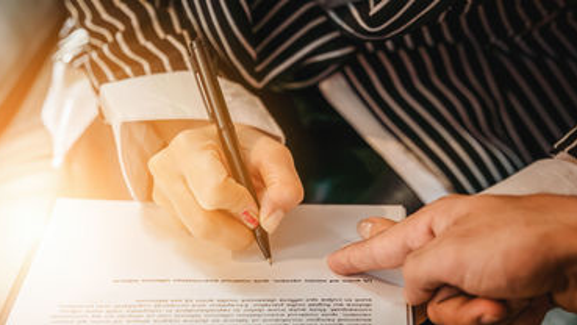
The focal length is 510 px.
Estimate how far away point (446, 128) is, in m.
0.36
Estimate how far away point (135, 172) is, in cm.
34.1
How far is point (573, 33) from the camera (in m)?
0.37
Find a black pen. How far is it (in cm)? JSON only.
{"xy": [224, 127], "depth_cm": 29.2}
